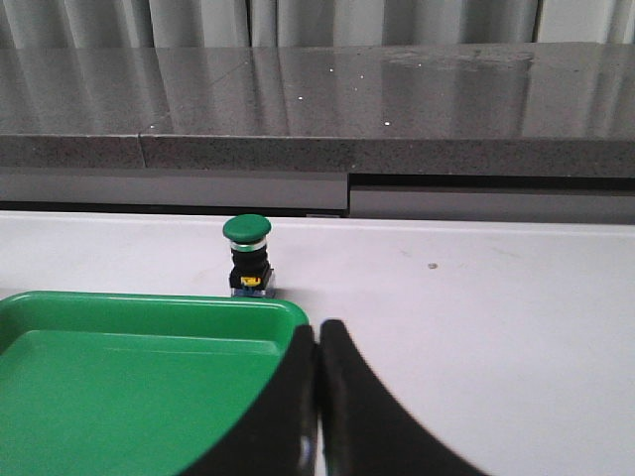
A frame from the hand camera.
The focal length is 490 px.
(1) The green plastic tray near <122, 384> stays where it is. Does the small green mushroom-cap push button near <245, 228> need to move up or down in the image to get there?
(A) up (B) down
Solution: (B) down
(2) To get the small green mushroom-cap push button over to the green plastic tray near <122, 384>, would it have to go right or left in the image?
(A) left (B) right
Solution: (A) left
